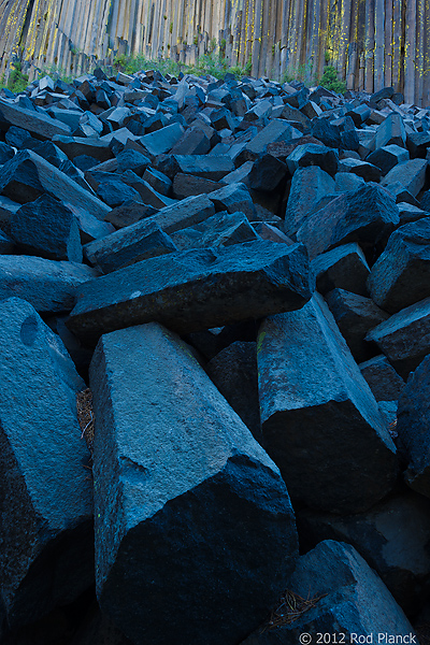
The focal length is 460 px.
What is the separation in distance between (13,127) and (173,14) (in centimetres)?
1151

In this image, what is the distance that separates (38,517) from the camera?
1.47 m

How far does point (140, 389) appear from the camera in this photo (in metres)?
1.79

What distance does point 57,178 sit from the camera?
3.84m

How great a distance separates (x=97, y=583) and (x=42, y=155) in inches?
169

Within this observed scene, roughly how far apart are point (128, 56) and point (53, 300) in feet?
46.5

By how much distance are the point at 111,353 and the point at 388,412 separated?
1395mm

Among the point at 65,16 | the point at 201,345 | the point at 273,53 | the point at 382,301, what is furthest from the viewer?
the point at 65,16

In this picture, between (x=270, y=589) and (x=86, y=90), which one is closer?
(x=270, y=589)

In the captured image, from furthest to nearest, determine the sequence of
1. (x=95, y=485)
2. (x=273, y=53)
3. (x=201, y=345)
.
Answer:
(x=273, y=53) > (x=201, y=345) > (x=95, y=485)

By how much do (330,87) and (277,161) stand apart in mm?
7890

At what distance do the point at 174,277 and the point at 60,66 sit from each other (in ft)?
48.3

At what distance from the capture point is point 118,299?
229 centimetres

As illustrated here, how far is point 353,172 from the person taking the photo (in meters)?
5.06

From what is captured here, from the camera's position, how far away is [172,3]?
14625mm

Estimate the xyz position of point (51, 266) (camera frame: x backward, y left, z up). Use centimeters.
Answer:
(-277, 99, 34)

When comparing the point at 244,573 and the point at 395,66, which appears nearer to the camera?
the point at 244,573

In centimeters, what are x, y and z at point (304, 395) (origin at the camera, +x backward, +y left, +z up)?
(-177, -35, -28)

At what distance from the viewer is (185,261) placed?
2301 mm

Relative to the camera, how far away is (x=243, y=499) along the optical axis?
136 centimetres

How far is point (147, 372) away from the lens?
6.16 feet

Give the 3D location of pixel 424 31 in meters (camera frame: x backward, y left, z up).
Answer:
(-10.54, -4.80, 6.68)
